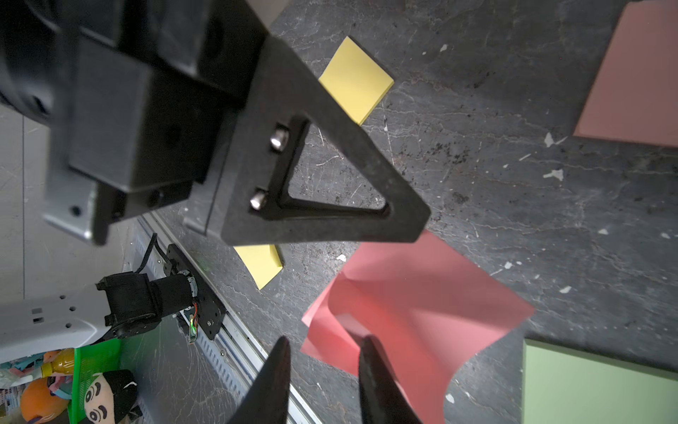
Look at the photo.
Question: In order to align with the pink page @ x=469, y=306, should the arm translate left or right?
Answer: It's right for the pink page @ x=469, y=306.

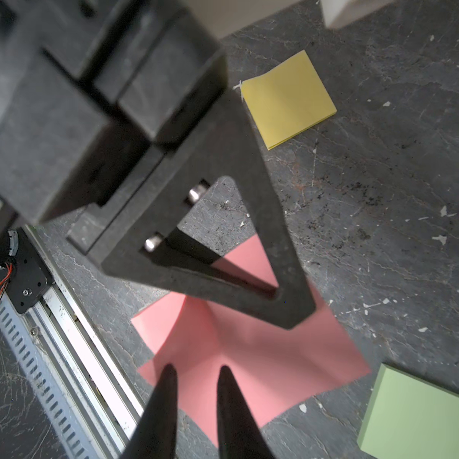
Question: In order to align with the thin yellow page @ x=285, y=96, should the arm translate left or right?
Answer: It's right for the thin yellow page @ x=285, y=96.

